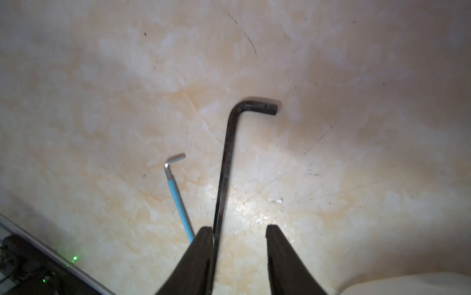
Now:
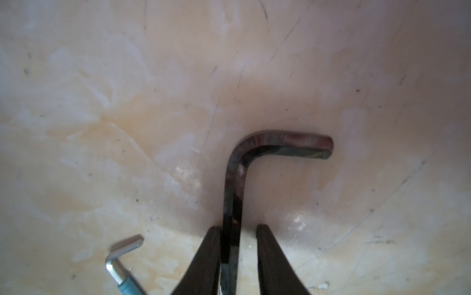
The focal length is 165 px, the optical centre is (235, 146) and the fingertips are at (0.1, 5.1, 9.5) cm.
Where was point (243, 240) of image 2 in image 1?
[236, 163]
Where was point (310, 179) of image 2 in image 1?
[273, 131]
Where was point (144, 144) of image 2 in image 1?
[195, 104]
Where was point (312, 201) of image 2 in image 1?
[274, 143]
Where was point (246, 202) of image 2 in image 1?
[238, 139]
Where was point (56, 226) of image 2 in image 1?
[144, 143]
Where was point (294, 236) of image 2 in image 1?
[263, 164]
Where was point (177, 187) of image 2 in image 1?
[207, 128]
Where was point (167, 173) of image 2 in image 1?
[203, 120]
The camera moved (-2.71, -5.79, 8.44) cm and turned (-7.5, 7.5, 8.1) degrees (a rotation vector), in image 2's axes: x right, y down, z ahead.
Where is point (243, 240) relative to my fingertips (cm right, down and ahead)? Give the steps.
Match in image 1: (236, 163)
Lens distortion: small
Without the rotation = (236, 163) rotated by (7.5, -7.5, -8.1) degrees = (215, 143)
Disparity in y = 143 - 240 = -97 px
Pixels from centre = 143 - 146 = -3 px
Depth = (focal length · move down - pixels from centre · move ahead) / disparity = (165 · (-5.79) - (-3) · 8.44) / (-97) = (-955.35 - (-25.32)) / (-97) = -930.03 / (-97) = 9.6 cm
Right of the camera ≈ 0.5 cm
Down from the camera ≈ 5.1 cm
From the fingertips = (right, down, depth) - fingertips = (0.5, 5.1, 9.6) - (0.1, 5.1, 9.5) = (0.4, 0.0, 0.1) cm
Between the fingers? yes
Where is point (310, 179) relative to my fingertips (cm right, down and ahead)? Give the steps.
Match in image 1: (273, 131)
Lens distortion: small
Without the rotation = (273, 131) rotated by (7.5, -7.5, -8.1) degrees = (247, 106)
Disparity in y = 106 - 179 = -73 px
Pixels from centre = 106 - 146 = -40 px
Depth = (focal length · move down - pixels from centre · move ahead) / disparity = (165 · (-5.79) - (-40) · 8.44) / (-73) = (-955.35 - (-337.6)) / (-73) = -617.75 / (-73) = 8.5 cm
Right of the camera = (x - centre x) · depth / focal length = (310 - 235) · 8.5 / 165 = 3.9 cm
Down from the camera = (y - centre y) · depth / focal length = (179 - 146) · 8.5 / 165 = 1.7 cm
From the fingertips = (right, down, depth) - fingertips = (3.9, 1.7, 8.5) - (0.1, 5.1, 9.5) = (3.8, -3.4, -1.0) cm
Between the fingers? no
